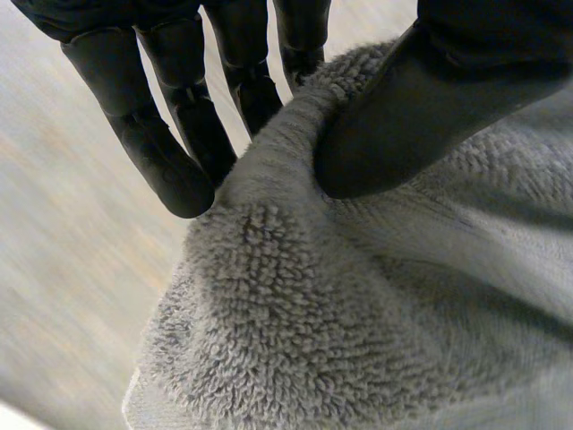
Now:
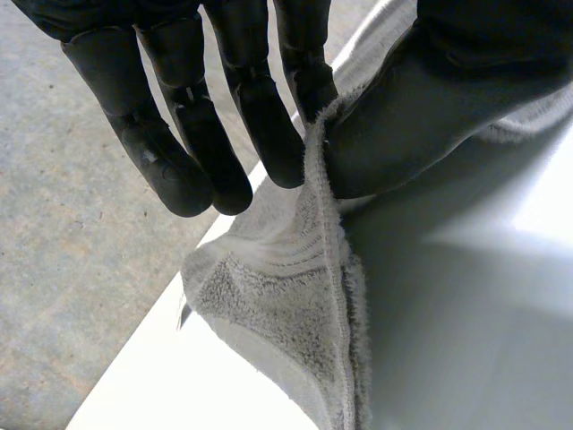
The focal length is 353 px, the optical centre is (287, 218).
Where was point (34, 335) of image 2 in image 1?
[107, 354]
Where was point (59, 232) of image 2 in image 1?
[141, 260]
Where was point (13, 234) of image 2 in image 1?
[102, 259]
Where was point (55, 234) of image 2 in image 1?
[137, 262]
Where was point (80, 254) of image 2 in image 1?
[156, 283]
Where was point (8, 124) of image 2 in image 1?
[111, 159]
